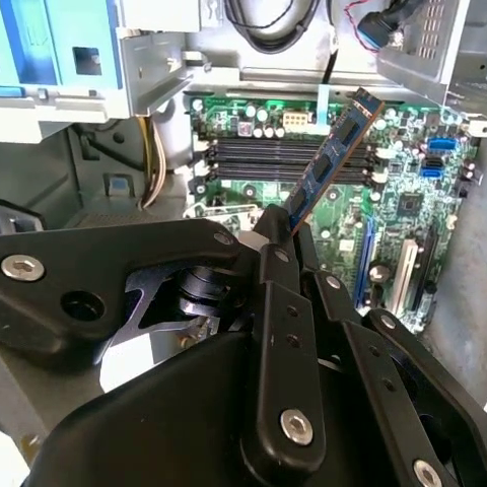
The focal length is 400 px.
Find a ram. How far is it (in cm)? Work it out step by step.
Pixel: (337, 152)
Endpoints: (290, 217), (372, 96)
Apparent size = sqrt((372 - 290)^2 + (217 - 96)^2) = 146 px
Actual size ≈ 5.1 cm
Depth = focal length * actual size / apparent size = 400 * 5.1 / 146 = 14.0 cm
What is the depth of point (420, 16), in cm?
22.8
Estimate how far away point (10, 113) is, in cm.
18.2
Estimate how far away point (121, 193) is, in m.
0.37
